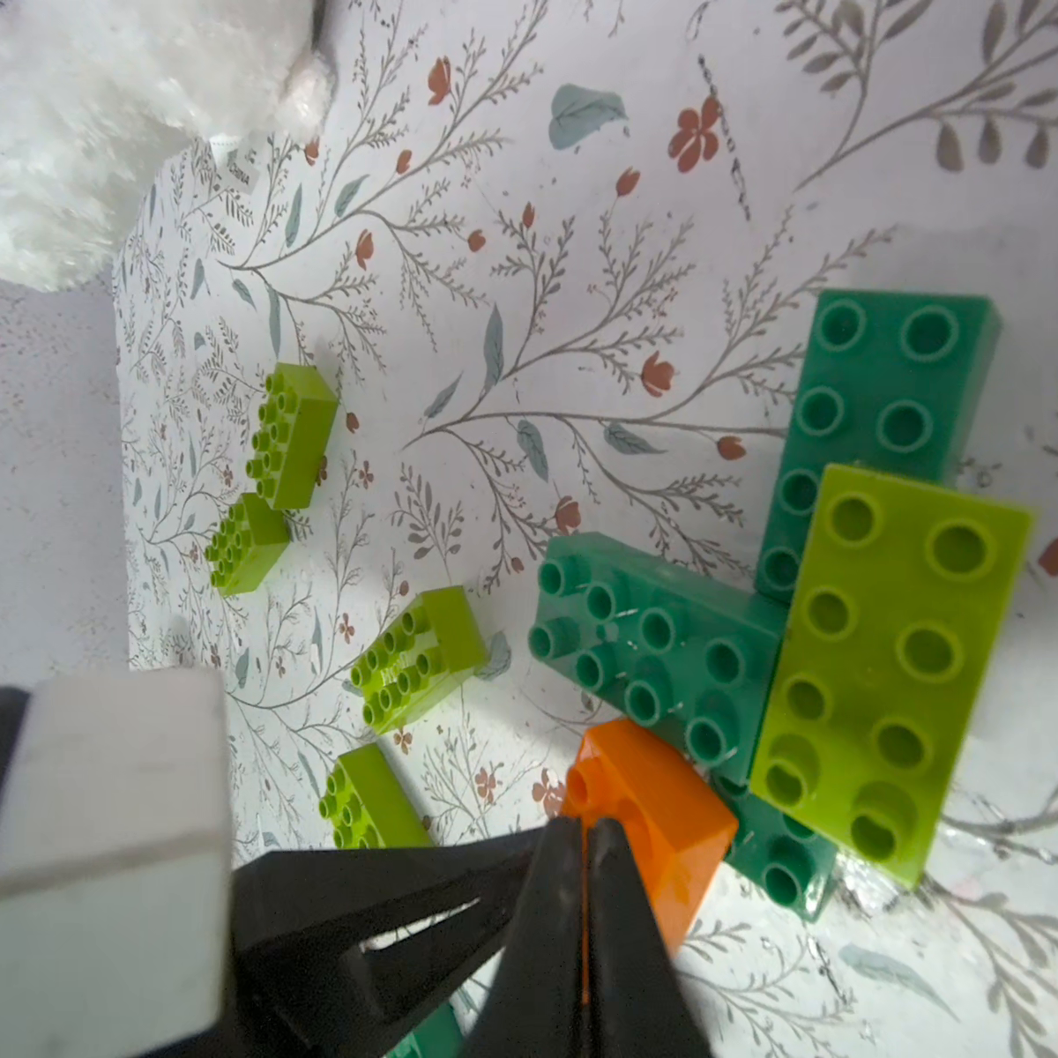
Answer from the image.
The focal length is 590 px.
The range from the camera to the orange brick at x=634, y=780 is 13 cm.
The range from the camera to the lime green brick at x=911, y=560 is 10 cm.
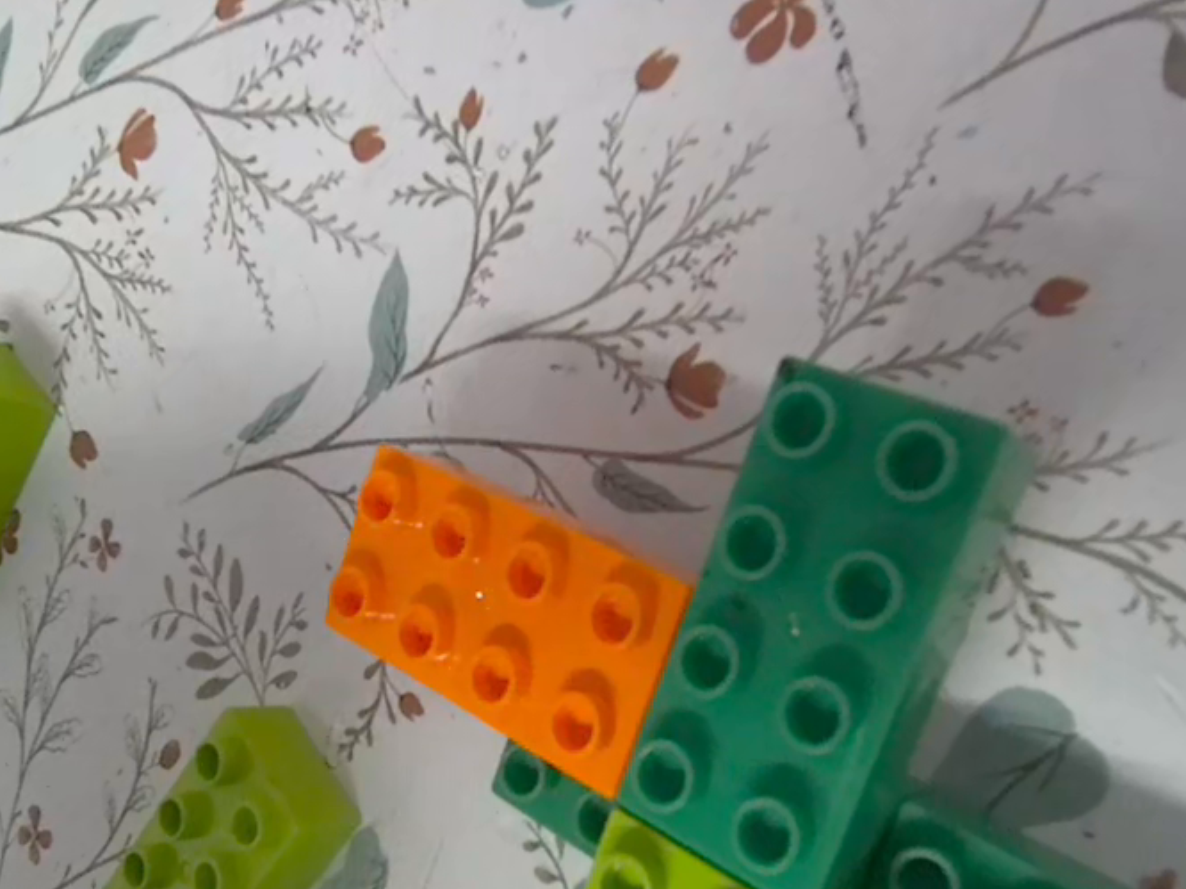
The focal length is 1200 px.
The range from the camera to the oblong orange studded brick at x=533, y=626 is 18 cm.
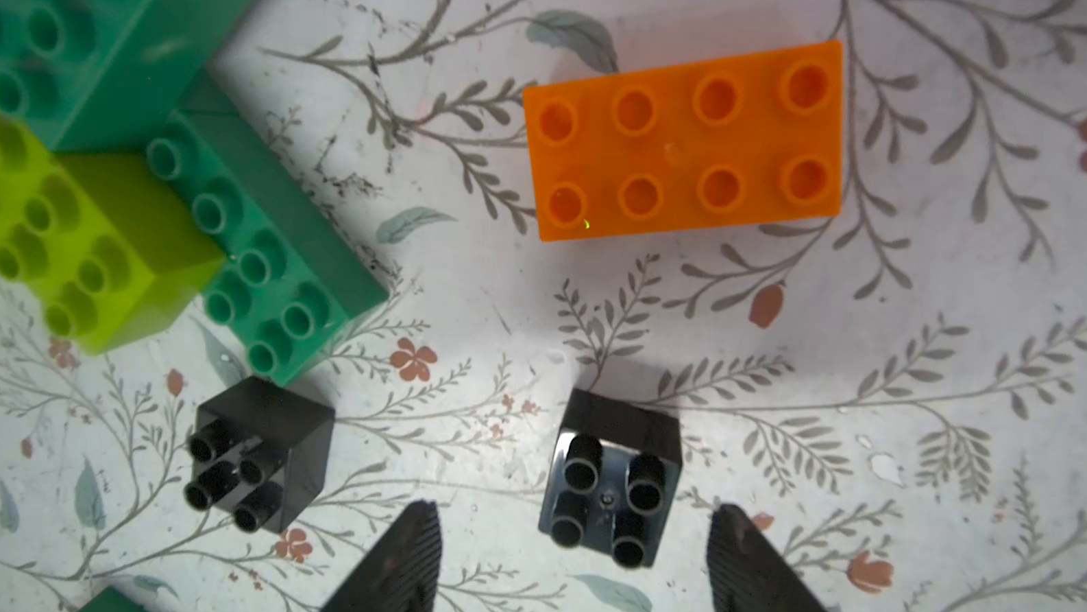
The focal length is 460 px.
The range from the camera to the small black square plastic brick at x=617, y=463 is 12 cm.
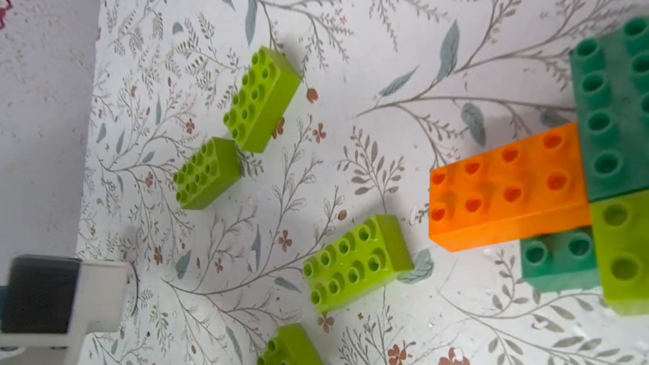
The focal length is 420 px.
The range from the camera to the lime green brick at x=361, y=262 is 23 cm.
